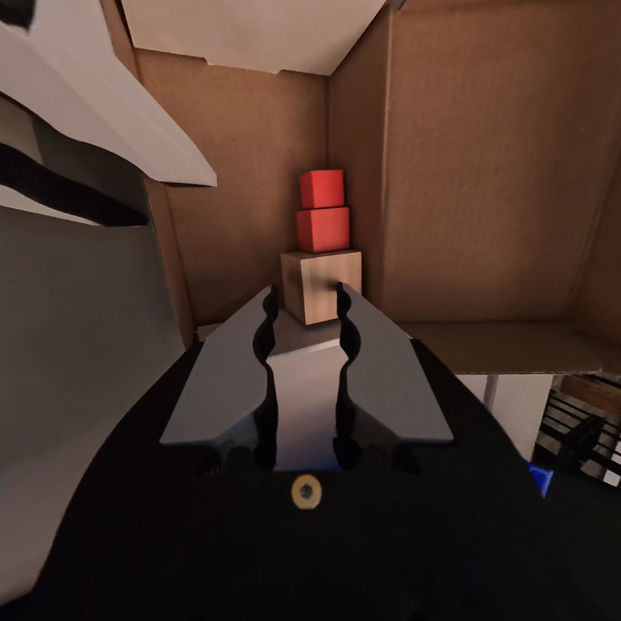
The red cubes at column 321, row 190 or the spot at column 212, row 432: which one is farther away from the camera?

The red cubes at column 321, row 190.

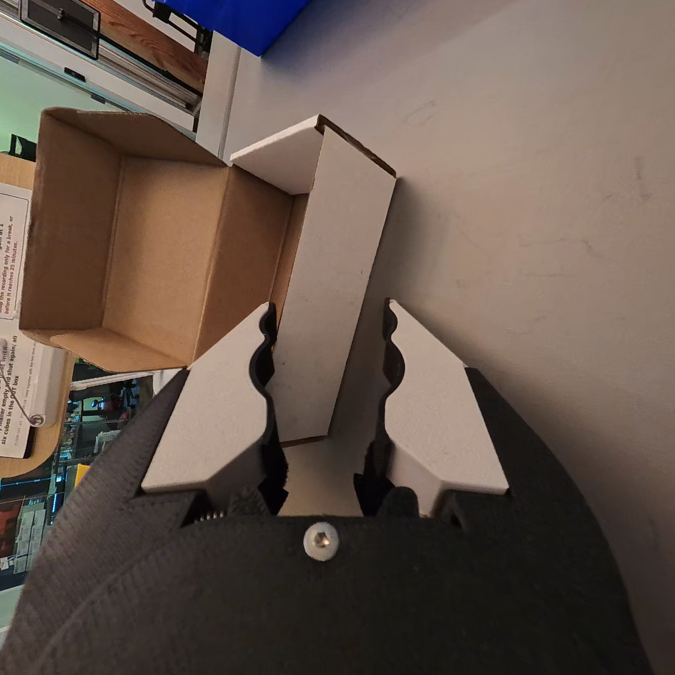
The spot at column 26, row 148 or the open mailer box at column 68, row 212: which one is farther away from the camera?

The spot at column 26, row 148.

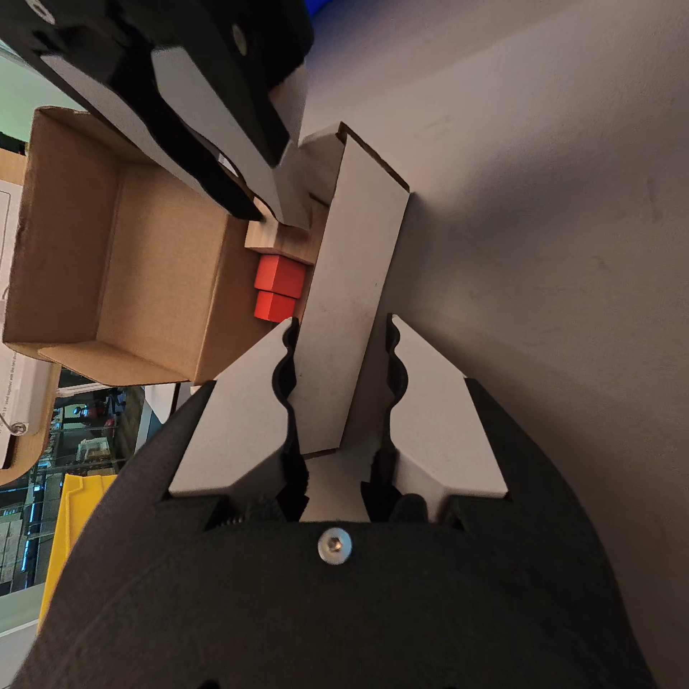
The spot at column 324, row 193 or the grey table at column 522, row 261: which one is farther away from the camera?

The spot at column 324, row 193.

